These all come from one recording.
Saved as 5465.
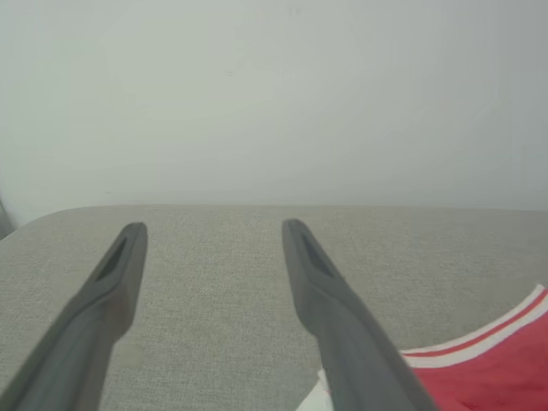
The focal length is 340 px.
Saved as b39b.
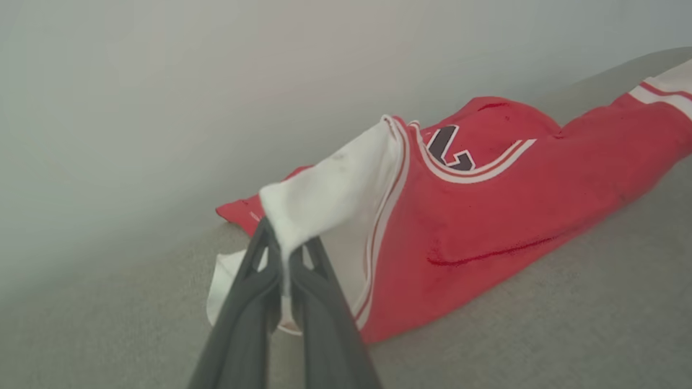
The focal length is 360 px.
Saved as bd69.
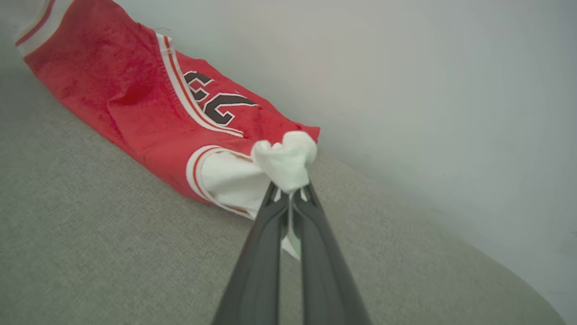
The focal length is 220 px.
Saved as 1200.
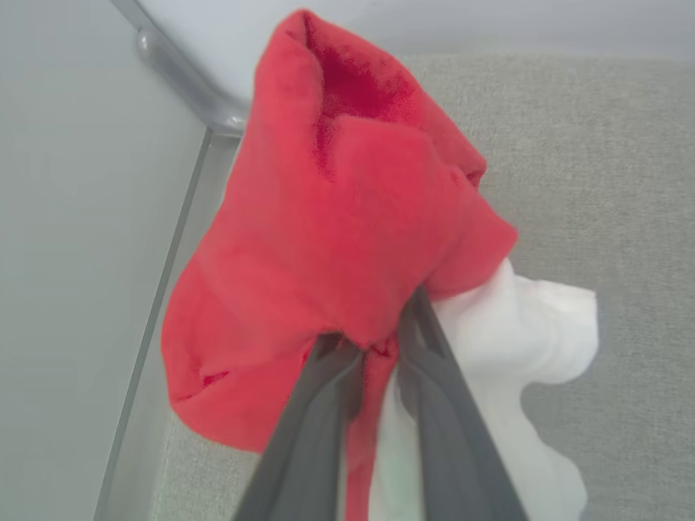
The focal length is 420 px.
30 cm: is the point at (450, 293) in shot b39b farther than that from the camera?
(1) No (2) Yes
1
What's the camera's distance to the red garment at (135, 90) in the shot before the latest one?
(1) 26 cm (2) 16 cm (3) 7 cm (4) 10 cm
1
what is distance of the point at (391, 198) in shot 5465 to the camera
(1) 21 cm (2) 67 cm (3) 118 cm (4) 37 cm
2
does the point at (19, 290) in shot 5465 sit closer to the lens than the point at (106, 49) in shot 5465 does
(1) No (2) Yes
2
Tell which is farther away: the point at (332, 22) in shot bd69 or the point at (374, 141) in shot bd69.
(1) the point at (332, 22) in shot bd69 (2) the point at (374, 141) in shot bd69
2
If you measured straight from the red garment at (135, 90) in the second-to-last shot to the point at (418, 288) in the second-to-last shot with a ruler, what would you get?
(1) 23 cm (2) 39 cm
2
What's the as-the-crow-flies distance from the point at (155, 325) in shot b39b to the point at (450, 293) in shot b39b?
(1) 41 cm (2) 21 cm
2
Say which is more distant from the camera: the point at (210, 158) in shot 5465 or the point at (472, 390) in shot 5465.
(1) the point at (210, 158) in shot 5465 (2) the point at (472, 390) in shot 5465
1
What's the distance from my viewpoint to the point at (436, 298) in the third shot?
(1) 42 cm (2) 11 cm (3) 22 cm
3
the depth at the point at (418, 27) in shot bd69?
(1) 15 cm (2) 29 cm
2
